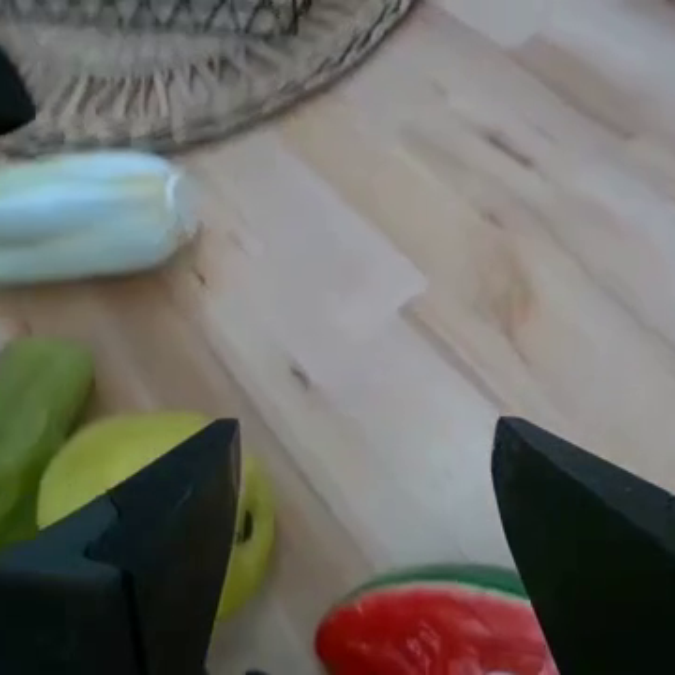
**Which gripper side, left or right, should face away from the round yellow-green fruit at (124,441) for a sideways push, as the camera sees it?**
right

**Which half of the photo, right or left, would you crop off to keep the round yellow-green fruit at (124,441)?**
right

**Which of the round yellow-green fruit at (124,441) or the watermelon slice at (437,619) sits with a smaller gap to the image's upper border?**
the round yellow-green fruit

